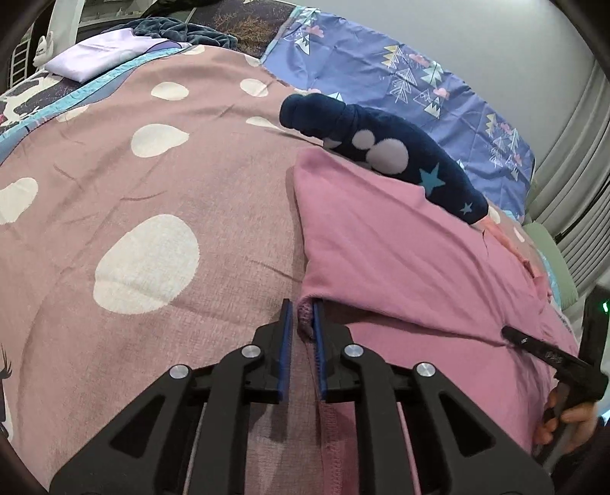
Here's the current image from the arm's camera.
Tell me: the pink garment seen at (400, 259) or the blue patterned sheet seen at (381, 69), which is nearer the camera?
The pink garment, it seems.
camera-to-spot at (298, 131) minus camera-to-spot at (386, 375)? Roughly is fine.
9 inches more distance.
Where along the depth axis is the spot at (182, 87), counting from the camera? Roughly is fine.
Looks like 12 inches.
Guess how far the spot at (264, 55) is from the lens. Roughly is fine.
It's about 25 inches away.
If I'm looking through this camera, how far away is the spot at (218, 138)? Roughly is fine.
I'd estimate 9 inches.
what is distance of the spot at (126, 320) to the camera
Roughly is fine.
About 3 inches from the camera.
